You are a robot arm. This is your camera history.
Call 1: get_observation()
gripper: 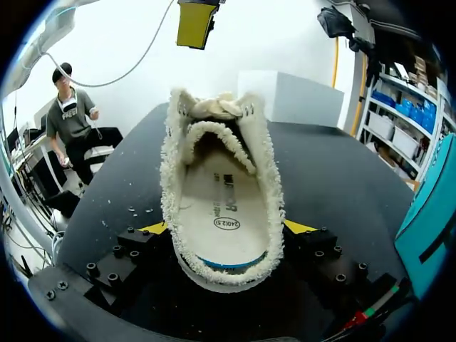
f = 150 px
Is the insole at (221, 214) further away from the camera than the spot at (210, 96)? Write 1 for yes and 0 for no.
0
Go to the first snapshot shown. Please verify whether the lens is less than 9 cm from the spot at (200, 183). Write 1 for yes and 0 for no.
0
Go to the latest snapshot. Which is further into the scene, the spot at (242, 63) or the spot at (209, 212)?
the spot at (242, 63)
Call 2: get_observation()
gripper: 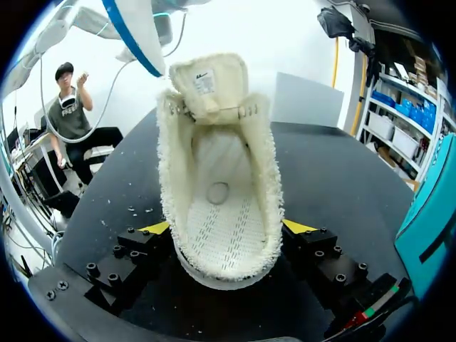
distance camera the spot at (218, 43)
108.9 cm
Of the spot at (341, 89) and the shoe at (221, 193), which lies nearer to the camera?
the shoe at (221, 193)
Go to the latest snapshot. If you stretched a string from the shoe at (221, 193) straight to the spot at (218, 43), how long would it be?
157.7 cm
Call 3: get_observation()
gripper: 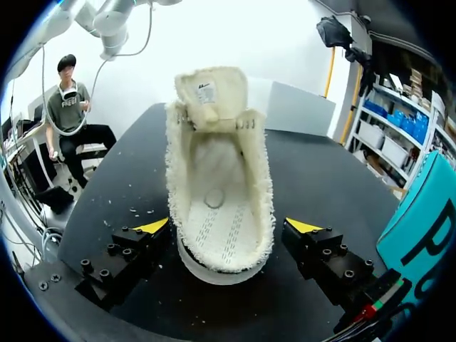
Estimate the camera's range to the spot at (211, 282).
9.2 cm
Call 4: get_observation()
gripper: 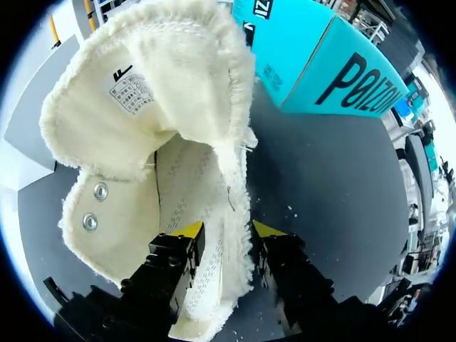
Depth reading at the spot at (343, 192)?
16.4 cm
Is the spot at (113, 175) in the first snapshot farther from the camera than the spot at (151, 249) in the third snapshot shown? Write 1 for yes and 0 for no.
1
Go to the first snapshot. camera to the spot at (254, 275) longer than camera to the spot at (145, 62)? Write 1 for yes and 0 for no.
0
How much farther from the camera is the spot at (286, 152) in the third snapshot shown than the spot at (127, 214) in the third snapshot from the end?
17.9 cm
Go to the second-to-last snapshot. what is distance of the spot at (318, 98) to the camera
38.5 cm
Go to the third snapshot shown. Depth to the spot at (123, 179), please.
17.3 cm
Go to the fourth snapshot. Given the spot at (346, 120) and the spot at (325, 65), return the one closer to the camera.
the spot at (325, 65)
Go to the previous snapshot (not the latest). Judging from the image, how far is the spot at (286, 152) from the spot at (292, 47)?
173.7 cm
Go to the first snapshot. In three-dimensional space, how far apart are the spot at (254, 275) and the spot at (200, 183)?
8.6 cm
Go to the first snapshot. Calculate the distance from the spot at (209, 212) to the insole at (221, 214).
0.9 cm
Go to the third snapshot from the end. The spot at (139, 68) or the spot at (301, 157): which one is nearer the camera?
the spot at (301, 157)
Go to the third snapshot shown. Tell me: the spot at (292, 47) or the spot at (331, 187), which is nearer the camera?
the spot at (331, 187)
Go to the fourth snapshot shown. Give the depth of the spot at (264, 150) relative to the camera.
16.9 cm
